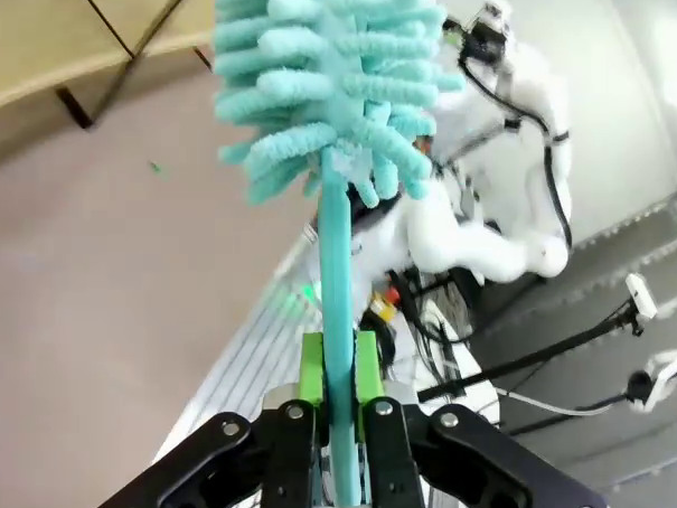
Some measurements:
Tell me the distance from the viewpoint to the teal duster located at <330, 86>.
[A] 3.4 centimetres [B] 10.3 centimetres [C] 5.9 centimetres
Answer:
B
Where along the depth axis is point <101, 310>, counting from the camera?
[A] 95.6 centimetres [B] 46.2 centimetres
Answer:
B
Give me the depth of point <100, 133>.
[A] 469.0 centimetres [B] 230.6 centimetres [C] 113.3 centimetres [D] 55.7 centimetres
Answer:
D
